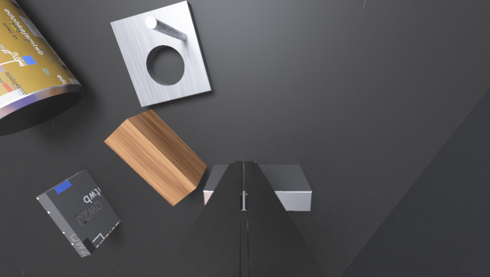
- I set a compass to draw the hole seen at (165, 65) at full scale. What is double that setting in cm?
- around 3 centimeters
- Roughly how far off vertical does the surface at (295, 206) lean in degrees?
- around 90°
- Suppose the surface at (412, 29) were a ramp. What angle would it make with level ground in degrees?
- around 0°
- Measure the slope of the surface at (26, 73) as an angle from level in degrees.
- around 58°
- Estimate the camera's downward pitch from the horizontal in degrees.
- around 73°
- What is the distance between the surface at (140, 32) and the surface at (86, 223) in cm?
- around 18 centimeters
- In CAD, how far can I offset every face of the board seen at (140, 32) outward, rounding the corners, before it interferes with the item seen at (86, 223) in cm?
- around 10 centimeters
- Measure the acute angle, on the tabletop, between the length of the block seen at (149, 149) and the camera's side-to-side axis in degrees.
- around 49°
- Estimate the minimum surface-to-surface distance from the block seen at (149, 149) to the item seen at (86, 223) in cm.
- around 7 centimeters
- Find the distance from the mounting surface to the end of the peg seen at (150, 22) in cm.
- around 6 centimeters
